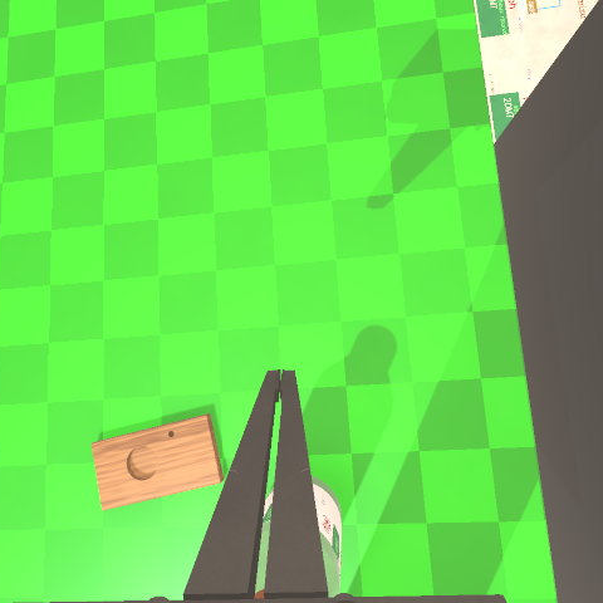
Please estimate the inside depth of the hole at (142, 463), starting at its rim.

Around 0.2 in

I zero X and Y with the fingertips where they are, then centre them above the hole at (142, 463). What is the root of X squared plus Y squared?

Around 5.9 in

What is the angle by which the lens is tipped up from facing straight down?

Around 10 deg

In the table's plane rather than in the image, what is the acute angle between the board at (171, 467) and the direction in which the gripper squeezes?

Around 13 deg

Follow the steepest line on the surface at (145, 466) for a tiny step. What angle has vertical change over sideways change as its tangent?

Around 0 deg

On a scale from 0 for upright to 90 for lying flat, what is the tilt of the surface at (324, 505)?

Around 0 deg

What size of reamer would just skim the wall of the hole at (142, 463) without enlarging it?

Around 1.0 in

